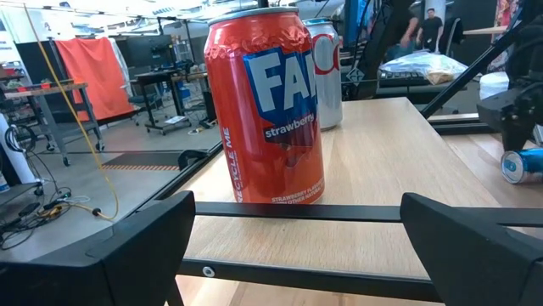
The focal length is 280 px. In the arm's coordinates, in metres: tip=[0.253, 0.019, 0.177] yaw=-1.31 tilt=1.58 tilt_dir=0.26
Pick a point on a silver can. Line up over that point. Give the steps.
Silver can: pixel (325, 38)
Where the gripper would land: (306, 282)
Gap right in the picture ≈ 0.060 m
Gap up in the picture ≈ 0.265 m
Picture right, in the arm's axes = (cos(yaw), sin(yaw)) = (cos(-1.31), sin(-1.31)) = (0.258, -0.966)
Picture up, in the arm's axes = (-sin(yaw), cos(yaw)) = (0.966, 0.258)
Move = gap right * picture right + gap up * picture up = 0.060 * (0.258, -0.966) + 0.265 * (0.966, 0.258) = (0.271, 0.010) m
New position = tip + move = (0.253, 0.019) + (0.271, 0.010) = (0.524, 0.029) m
Length of the move = sqrt(0.271^2 + 0.010^2) = 0.271 m
Lined up before moving (within 0.02 m)? 0.271 >= 0.02, so no
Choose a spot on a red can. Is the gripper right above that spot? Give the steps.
Red can: pixel (259, 56)
Where the gripper would land: (306, 282)
Gap right in the picture ≈ -0.013 m
Gap up in the picture ≈ 0.080 m
Picture right, in the arm's axes = (cos(yaw), sin(yaw)) = (cos(-1.31), sin(-1.31)) = (0.258, -0.966)
Picture up, in the arm's axes = (-sin(yaw), cos(yaw)) = (0.966, 0.258)
Move = gap right * picture right + gap up * picture up = -0.013 * (0.258, -0.966) + 0.080 * (0.966, 0.258) = (0.074, 0.033) m
New position = tip + move = (0.253, 0.019) + (0.074, 0.033) = (0.327, 0.052) m
Length of the move = sqrt(0.074^2 + 0.033^2) = 0.081 m
Lined up (within 0.02 m)? 0.081 >= 0.02, so no
